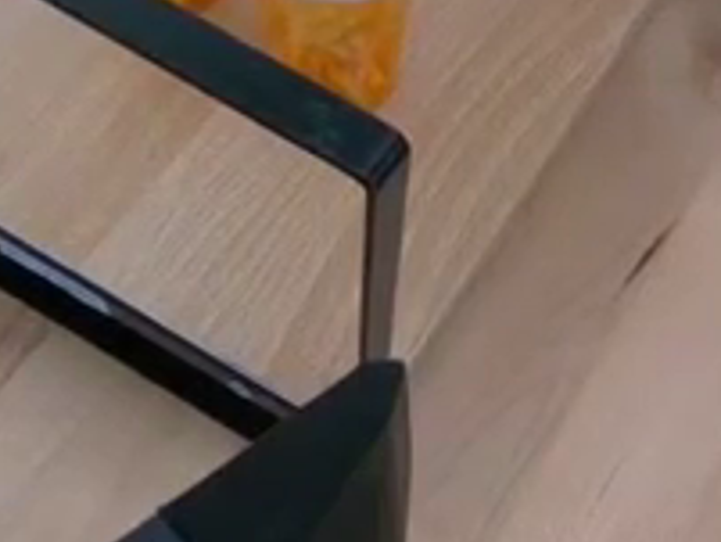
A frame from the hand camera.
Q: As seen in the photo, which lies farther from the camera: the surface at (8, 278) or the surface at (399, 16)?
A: surface at (8, 278)
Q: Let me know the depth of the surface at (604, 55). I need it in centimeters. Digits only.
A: 35.9
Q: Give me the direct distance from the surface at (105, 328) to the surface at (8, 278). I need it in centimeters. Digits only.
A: 3.5
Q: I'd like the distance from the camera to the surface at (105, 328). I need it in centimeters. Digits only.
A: 35.3
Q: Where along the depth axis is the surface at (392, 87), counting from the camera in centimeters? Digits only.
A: 34.4
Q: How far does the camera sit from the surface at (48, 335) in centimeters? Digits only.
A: 36.0
